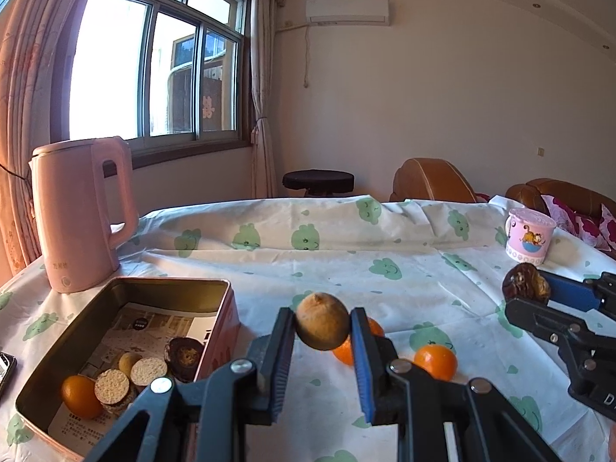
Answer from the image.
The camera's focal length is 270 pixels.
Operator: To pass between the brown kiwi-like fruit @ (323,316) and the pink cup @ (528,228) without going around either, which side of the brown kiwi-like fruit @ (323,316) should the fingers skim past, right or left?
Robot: right
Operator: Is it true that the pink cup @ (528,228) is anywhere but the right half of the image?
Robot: no
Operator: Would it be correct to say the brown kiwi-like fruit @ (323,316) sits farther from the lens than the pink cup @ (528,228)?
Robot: no
